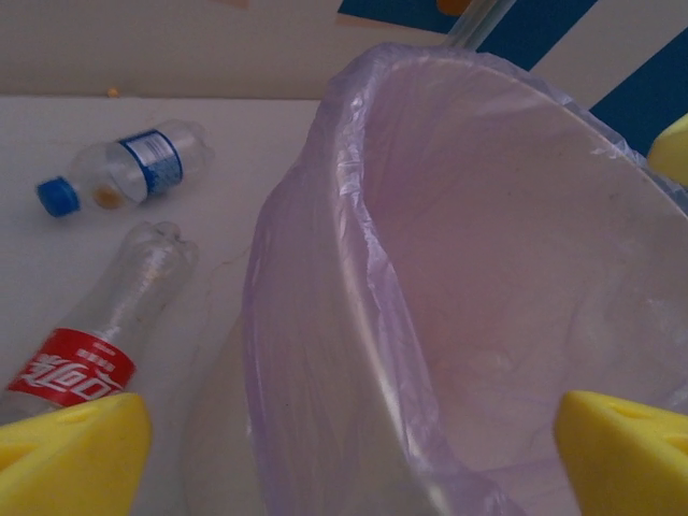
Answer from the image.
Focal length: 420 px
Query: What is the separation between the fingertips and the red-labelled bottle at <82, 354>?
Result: 0.248 metres
